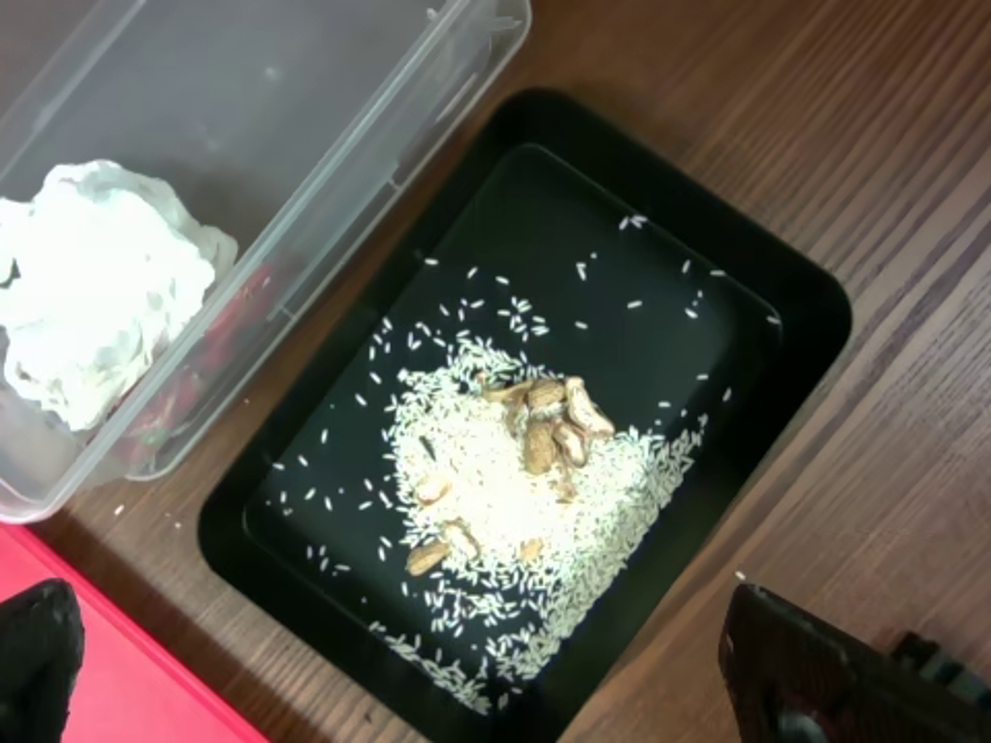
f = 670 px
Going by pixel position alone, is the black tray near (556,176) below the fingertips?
no
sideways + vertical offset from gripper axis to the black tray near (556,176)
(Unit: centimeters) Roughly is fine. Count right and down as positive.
[+8, -2]
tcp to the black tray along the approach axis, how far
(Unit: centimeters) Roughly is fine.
28
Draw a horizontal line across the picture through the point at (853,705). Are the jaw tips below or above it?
above
